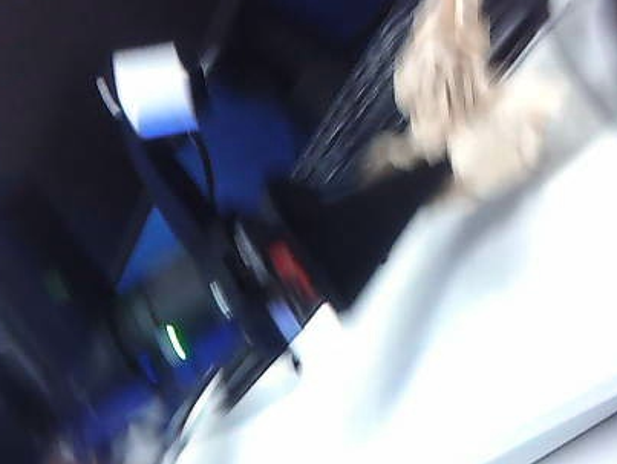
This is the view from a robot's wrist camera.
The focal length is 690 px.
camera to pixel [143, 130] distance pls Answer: roughly 0.251 m
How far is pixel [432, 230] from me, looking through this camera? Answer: roughly 0.374 m
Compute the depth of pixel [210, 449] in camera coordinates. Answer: roughly 0.633 m
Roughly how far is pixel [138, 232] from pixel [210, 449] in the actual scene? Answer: roughly 0.211 m
